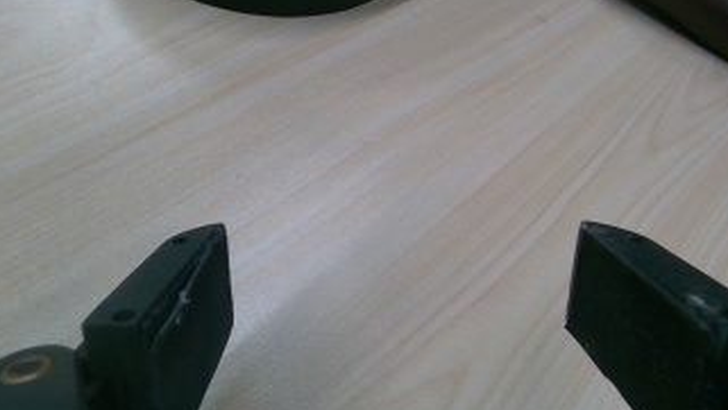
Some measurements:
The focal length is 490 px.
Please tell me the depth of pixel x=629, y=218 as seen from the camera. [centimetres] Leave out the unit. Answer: 19.3
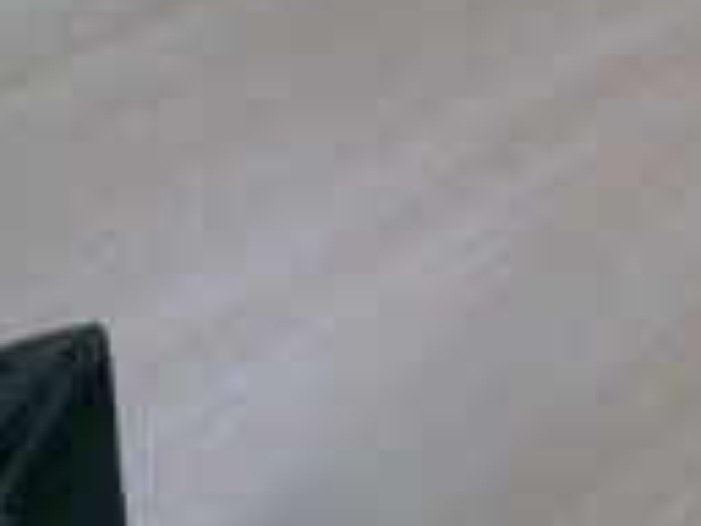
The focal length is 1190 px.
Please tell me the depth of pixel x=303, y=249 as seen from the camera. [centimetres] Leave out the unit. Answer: 16.5
